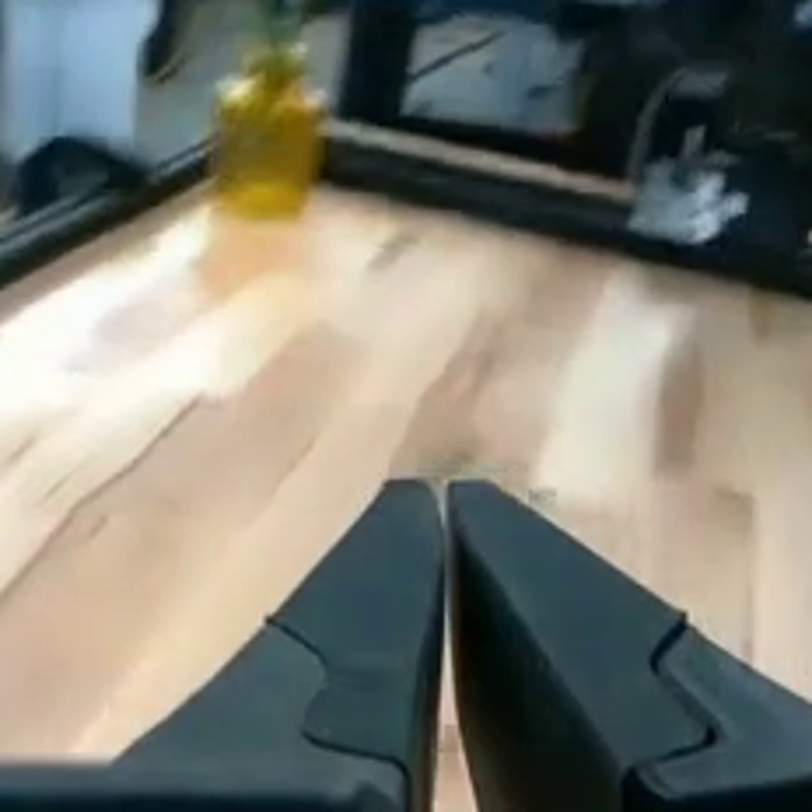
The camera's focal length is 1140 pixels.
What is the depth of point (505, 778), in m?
0.081
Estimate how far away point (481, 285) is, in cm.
65.5
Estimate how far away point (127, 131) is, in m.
3.468
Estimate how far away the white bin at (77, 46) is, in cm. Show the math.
Physical size ~ 43.1 cm
Edge pixels: (2, 51), (142, 42)
Size in pixels = sqrt((142 - 2)**2 + (51 - 42)**2) = 140 px
Depth = focal length * physical size / size in pixels = 1140 * 43.1 / 140 = 351.0 cm
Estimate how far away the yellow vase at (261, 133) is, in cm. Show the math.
Physical size ~ 6.5 cm
Edge pixels: (215, 133), (320, 133)
Size in pixels = 320 - 215 = 105 px
Depth = focal length * physical size / size in pixels = 1140 * 6.5 / 105 = 70.6 cm
